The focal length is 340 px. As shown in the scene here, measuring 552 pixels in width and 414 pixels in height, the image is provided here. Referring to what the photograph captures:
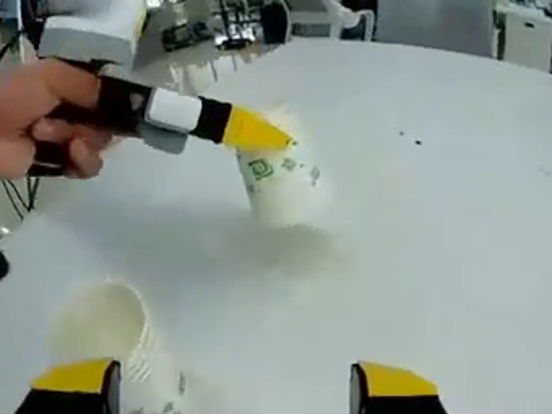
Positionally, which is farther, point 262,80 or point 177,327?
point 262,80

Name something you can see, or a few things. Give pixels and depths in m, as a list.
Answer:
- tabletop [523, 223]: 0.316 m

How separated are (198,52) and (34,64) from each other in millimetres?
4841

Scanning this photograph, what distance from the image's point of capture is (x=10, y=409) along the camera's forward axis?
0.205m

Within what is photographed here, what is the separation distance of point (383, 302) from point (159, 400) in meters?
0.195

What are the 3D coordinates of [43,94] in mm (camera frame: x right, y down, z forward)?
(-140, -69, 164)

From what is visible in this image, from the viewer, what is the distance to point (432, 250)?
313 mm

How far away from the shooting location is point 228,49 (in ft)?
14.086

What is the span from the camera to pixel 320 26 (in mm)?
1890

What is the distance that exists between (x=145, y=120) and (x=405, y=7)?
3.942 ft

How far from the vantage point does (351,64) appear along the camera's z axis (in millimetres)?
795

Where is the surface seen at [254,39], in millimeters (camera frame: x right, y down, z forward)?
(-255, -2345, 4371)

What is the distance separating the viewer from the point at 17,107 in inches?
6.09

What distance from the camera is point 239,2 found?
4519 mm

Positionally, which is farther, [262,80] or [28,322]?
[262,80]

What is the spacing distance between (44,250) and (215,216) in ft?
0.813

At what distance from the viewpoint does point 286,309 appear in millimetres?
286

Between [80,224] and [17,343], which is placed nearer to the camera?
[17,343]
